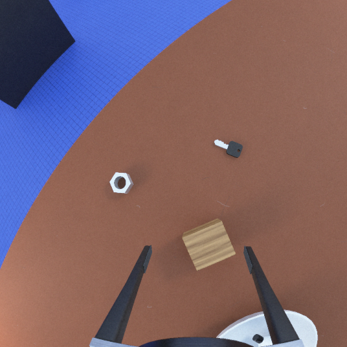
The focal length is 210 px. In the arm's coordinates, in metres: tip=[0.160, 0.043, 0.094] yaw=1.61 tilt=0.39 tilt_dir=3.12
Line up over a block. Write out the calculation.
Block: pixel (208, 244)
Where the gripper would land: (196, 236)
Gap right in the image ≈ 0.013 m
Gap up in the image ≈ -0.009 m
Image right, in the arm's axes = (cos(yaw), sin(yaw)) = (cos(1.61), sin(1.61)) = (-0.039, 0.999)
Image up, in the arm's axes = (-sin(yaw), cos(yaw)) = (-0.999, -0.039)
Move = gap right × image right + gap up × image up = 0.013 × (-0.039, 0.999) + (-0.009) × (-0.999, -0.039) = (0.008, 0.013) m
New position = tip + move = (0.160, 0.043) + (0.008, 0.013) = (0.168, 0.056) m
Length of the move = √(0.008² + 0.013²) = 0.015 m
Lined up already (within 0.02 m)? 0.015 < 0.02, so yes
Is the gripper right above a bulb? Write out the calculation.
Bulb: pixel (262, 340)
Where the gripper would land: (196, 236)
Gap right in the image ≈ 0.095 m
Gap up in the image ≈ -0.165 m
Image right, in the arm's axes = (cos(yaw), sin(yaw)) = (cos(1.61), sin(1.61)) = (-0.039, 0.999)
Image up, in the arm's axes = (-sin(yaw), cos(yaw)) = (-0.999, -0.039)
Move = gap right × image right + gap up × image up = 0.095 × (-0.039, 0.999) + (-0.165) × (-0.999, -0.039) = (0.161, 0.101) m
New position = tip + move = (0.160, 0.043) + (0.161, 0.101) = (0.321, 0.144) m
Length of the move = √(0.161² + 0.101²) = 0.190 m
Lined up (within 0.02 m)? 0.190 ≥ 0.02, so no
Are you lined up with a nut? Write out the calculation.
Nut: pixel (116, 181)
Where the gripper would land: (196, 236)
Gap right in the image ≈ -0.107 m
Gap up in the image ≈ 0.064 m
Image right, in the arm's axes = (cos(yaw), sin(yaw)) = (cos(1.61), sin(1.61)) = (-0.039, 0.999)
Image up, in the arm's axes = (-sin(yaw), cos(yaw)) = (-0.999, -0.039)
Move = gap right × image right + gap up × image up = -0.107 × (-0.039, 0.999) + 0.064 × (-0.999, -0.039) = (-0.060, -0.109) m
New position = tip + move = (0.160, 0.043) + (-0.060, -0.109) = (0.100, -0.066) m
Length of the move = √((-0.060)² + (-0.109)²) = 0.124 m
Lined up (within 0.02 m)? 0.124 ≥ 0.02, so no
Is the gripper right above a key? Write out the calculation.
Key: pixel (230, 147)
Where the gripper would land: (196, 236)
Gap right in the image ≈ 0.045 m
Gap up in the image ≈ 0.110 m
Image right, in the arm's axes = (cos(yaw), sin(yaw)) = (cos(1.61), sin(1.61)) = (-0.039, 0.999)
Image up, in the arm's axes = (-sin(yaw), cos(yaw)) = (-0.999, -0.039)
Move = gap right × image right + gap up × image up = 0.045 × (-0.039, 0.999) + 0.110 × (-0.999, -0.039) = (-0.112, 0.041) m
New position = tip + move = (0.160, 0.043) + (-0.112, 0.041) = (0.048, 0.084) m
Length of the move = √((-0.112)² + 0.041²) = 0.119 m
Lined up (within 0.02 m)? 0.119 ≥ 0.02, so no
